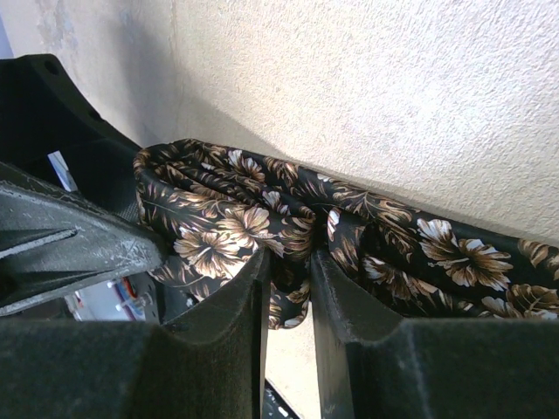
<question>Ignoring left-right and up-down, how far ahead of the fingers along the gripper's axis is the fabric at (230,201)? (in millimeters)</question>
<answer>12</answer>
<question>sideways move needed to align with the fabric at (230,201)? (in millimeters)</question>
<answer>left 23</answer>
